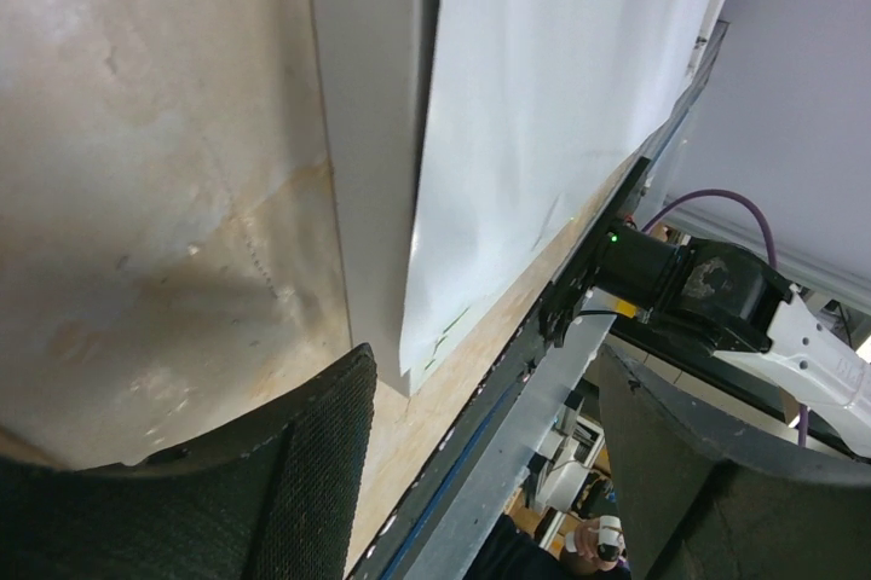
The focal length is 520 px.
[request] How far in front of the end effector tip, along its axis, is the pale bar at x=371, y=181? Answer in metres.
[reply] 0.017
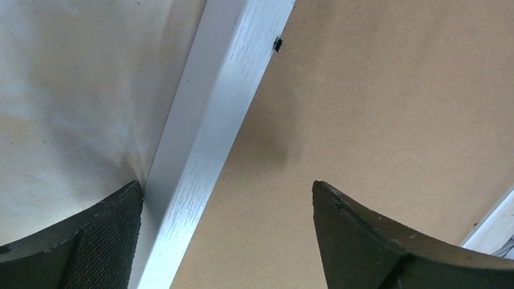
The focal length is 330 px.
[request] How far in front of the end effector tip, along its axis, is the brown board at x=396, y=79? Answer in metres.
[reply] 0.063
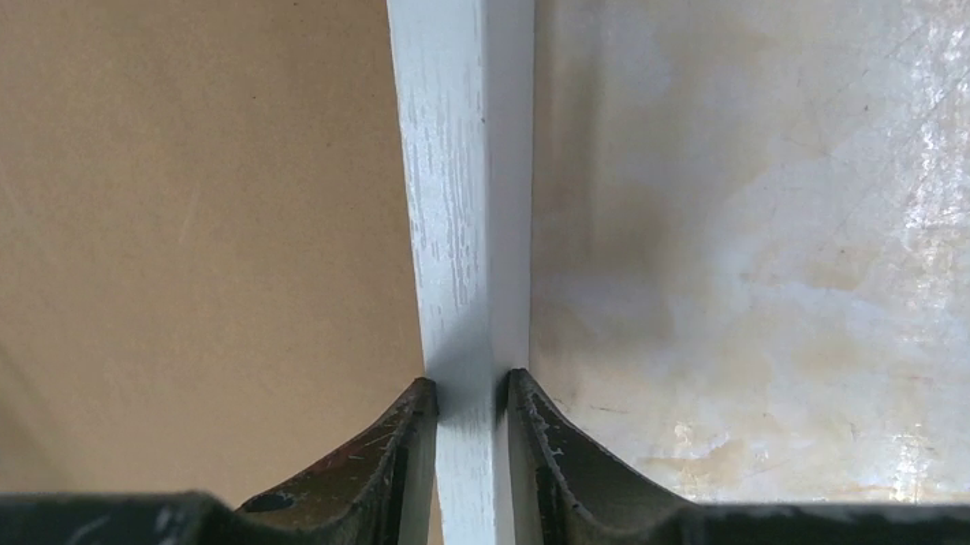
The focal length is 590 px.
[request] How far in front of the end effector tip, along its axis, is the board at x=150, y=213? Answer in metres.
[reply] 0.061
